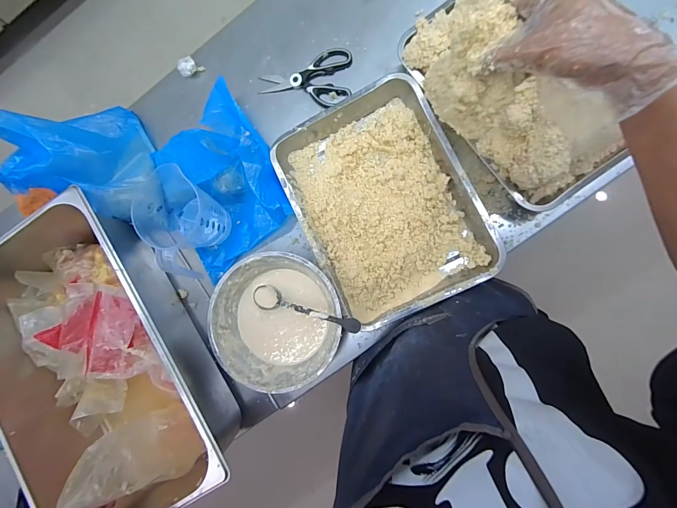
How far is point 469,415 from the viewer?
25.7 cm

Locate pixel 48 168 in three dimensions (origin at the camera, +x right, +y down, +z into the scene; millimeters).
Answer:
(-487, -144, 551)

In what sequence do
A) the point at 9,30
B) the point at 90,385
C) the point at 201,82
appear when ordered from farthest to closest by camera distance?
the point at 9,30, the point at 201,82, the point at 90,385

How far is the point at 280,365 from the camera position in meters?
0.606

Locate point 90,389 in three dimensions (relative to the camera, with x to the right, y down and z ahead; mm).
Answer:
(-465, 253, 614)

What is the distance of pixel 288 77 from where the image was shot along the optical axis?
25.16 inches

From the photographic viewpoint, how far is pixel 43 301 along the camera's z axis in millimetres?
669

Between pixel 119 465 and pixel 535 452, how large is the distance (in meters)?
0.541

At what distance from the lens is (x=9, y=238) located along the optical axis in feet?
1.891

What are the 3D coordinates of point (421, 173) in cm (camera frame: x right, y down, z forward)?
(14.4, -13.9, 56.4)

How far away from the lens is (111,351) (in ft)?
1.821

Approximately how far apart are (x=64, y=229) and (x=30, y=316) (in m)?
0.194

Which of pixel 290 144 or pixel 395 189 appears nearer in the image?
pixel 395 189

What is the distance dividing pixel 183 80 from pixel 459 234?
0.625m

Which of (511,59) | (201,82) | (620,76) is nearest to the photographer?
(620,76)

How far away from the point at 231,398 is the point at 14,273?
0.461 meters

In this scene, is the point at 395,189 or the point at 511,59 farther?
the point at 395,189

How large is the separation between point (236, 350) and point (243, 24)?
24.95 inches

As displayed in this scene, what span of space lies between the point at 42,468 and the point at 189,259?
1.678 ft

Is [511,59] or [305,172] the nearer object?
[511,59]

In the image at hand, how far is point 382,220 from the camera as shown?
57.7cm

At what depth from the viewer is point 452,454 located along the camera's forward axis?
0.232 meters

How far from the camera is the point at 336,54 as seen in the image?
63.3cm
